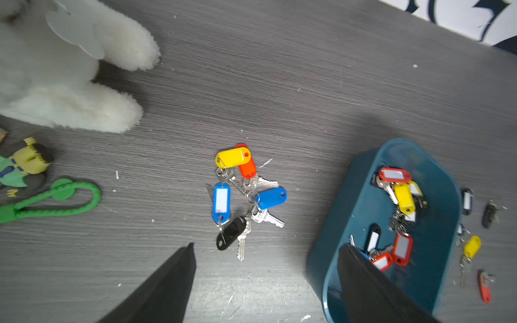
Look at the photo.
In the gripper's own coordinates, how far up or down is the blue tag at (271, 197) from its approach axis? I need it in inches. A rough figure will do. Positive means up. -3
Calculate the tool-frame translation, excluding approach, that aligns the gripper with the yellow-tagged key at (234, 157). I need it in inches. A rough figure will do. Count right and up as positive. (-1, -1)
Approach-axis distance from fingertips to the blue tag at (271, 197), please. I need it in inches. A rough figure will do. 6
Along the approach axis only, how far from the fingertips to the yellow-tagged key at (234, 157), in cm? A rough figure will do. 16
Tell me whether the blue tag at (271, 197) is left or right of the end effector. right
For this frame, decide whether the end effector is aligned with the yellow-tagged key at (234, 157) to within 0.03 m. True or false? False.
